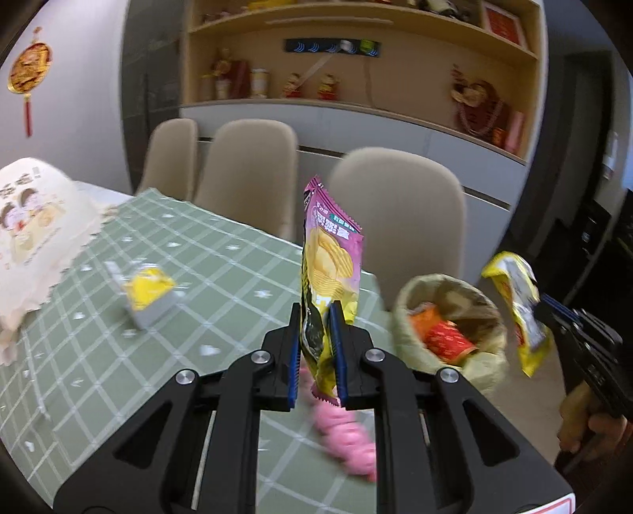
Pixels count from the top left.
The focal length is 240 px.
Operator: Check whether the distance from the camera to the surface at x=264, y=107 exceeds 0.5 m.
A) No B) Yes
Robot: B) Yes
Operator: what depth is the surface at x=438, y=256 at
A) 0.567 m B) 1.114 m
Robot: A) 0.567 m
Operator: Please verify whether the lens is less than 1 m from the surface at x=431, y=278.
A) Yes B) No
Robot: A) Yes
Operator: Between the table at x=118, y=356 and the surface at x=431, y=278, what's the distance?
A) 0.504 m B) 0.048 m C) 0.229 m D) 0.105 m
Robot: A) 0.504 m
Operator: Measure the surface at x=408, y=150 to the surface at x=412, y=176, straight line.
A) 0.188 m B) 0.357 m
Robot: B) 0.357 m
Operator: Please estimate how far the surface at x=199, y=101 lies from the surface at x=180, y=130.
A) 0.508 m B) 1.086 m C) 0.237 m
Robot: C) 0.237 m
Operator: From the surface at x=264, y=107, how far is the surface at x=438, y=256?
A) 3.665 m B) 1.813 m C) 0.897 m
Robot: C) 0.897 m
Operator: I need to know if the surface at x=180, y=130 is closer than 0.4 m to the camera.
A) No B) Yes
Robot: A) No
